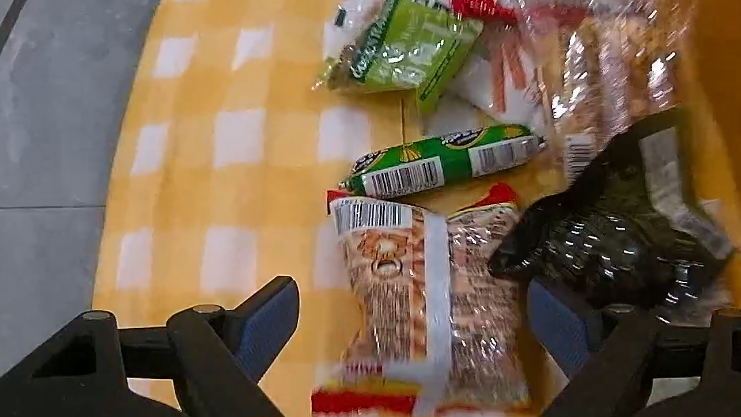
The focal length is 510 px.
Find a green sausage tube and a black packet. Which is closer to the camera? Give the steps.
Green sausage tube: at (445, 160), depth ≈ 20.9 cm
Black packet: at (608, 235), depth ≈ 16.2 cm
Depths: 16.2 < 20.9
Closer to the camera: black packet
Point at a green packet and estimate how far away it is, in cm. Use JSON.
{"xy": [404, 51], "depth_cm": 21.9}
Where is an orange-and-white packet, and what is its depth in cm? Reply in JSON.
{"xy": [431, 289], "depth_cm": 17.3}
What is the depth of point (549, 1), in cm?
21.3
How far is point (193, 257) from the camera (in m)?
0.211
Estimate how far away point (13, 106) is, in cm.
75.6
